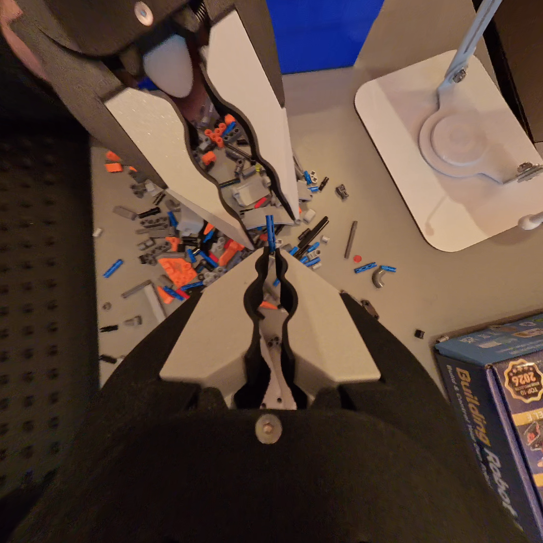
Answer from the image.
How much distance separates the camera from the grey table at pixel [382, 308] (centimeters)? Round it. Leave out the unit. 24
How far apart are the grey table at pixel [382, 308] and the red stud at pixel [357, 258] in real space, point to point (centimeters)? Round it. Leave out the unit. 6
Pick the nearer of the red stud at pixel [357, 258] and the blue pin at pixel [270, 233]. blue pin
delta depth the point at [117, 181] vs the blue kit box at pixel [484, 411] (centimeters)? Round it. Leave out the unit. 8
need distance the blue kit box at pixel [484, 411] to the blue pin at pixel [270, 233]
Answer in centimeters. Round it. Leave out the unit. 23
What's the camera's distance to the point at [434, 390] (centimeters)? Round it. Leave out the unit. 6
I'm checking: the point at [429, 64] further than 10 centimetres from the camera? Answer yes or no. Yes
